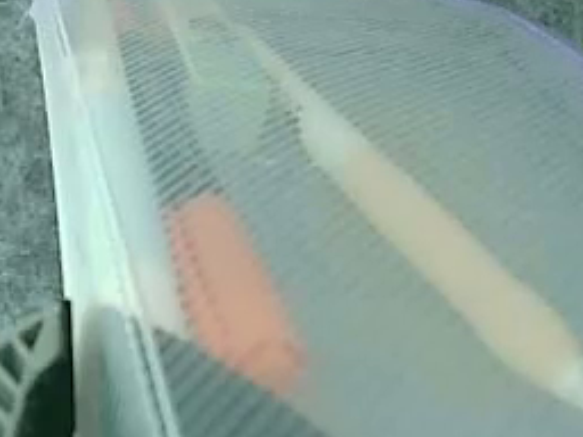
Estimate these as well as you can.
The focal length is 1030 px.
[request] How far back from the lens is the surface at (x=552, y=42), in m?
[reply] 0.291m
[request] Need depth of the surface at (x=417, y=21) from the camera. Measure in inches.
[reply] 10.4in
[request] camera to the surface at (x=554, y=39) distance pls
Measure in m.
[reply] 0.294m
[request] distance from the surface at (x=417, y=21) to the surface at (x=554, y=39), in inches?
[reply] 2.0in
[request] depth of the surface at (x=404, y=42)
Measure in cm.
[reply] 25.3cm
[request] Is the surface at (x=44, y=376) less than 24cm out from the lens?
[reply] Yep
